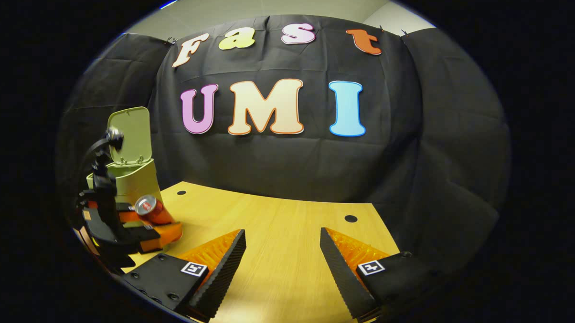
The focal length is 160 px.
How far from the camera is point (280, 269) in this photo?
305mm

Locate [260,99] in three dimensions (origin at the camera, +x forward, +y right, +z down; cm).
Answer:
(65.1, -11.5, -31.9)

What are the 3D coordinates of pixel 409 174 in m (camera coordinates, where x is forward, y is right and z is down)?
(0.651, 0.650, 0.062)

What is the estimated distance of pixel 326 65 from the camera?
1.960 feet

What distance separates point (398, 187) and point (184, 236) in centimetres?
98.6

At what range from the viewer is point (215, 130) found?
0.716 meters

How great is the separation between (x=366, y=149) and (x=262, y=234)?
0.579 meters

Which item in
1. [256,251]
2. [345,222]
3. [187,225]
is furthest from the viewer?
[345,222]

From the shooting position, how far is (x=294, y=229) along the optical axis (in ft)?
1.624

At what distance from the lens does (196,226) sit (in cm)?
44.0

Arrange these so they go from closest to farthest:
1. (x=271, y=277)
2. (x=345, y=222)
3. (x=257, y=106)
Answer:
(x=271, y=277)
(x=345, y=222)
(x=257, y=106)

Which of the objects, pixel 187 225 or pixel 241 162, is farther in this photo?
pixel 241 162

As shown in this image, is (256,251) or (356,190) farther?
(356,190)

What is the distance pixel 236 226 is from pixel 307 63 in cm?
83.9

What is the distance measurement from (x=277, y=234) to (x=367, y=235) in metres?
0.317

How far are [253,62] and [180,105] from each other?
502 mm

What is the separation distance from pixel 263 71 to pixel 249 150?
0.443m

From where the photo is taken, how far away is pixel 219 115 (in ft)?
2.283

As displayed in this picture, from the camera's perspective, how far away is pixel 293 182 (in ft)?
2.380

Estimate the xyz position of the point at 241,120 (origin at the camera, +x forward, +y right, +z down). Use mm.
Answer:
(680, -206, -218)

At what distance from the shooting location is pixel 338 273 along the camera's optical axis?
7.9cm

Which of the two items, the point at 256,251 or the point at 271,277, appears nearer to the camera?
the point at 271,277

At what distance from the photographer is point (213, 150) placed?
0.742 meters
